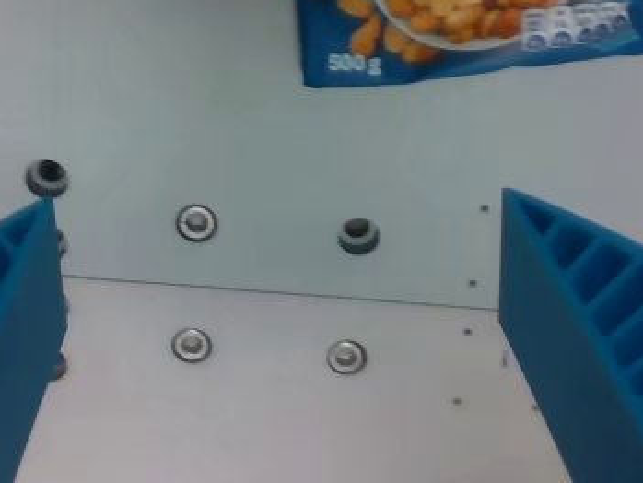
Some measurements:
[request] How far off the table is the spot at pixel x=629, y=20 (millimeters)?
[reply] 24 mm
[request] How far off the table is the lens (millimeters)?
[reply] 432 mm
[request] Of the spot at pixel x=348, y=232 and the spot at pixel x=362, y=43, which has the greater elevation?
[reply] the spot at pixel x=362, y=43
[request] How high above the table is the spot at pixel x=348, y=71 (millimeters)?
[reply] 23 mm
